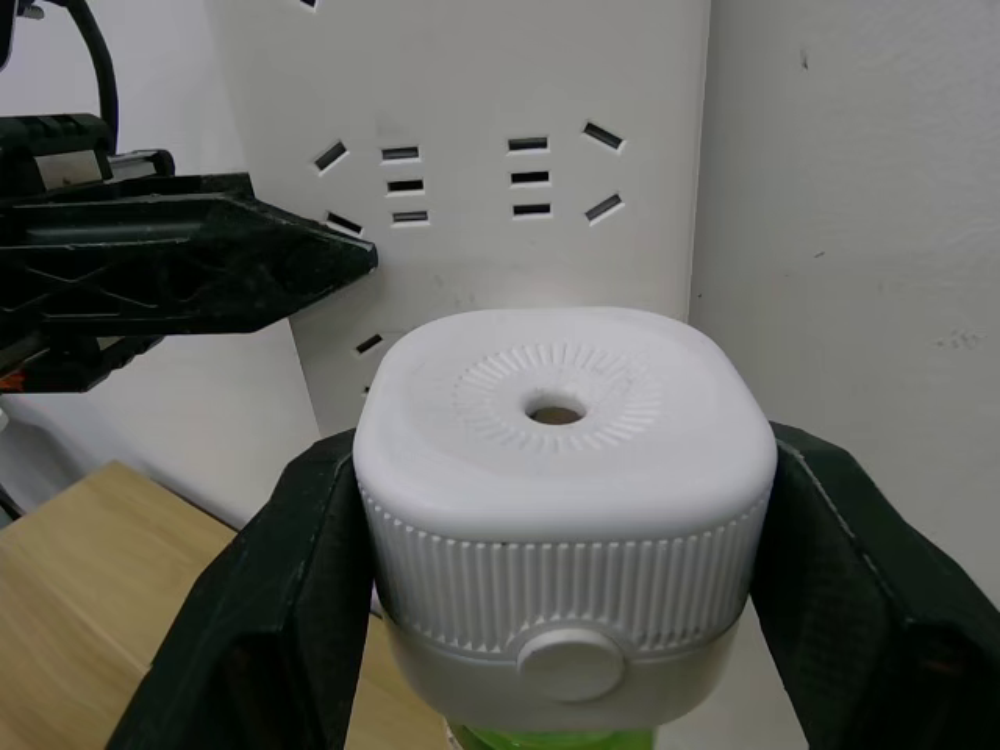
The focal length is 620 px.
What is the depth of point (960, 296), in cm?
12.1
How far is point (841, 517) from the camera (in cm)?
6.6
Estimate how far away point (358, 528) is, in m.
0.08
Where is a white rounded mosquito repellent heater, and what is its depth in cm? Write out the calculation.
Position in the image: (564, 464)
Endpoints: (369, 519), (761, 519)
Size in the image = 761 - 369 = 392 px
Actual size ≈ 4.7 cm
Depth = focal length * actual size / size in the image = 620 * 4.7 / 392 = 7.4 cm
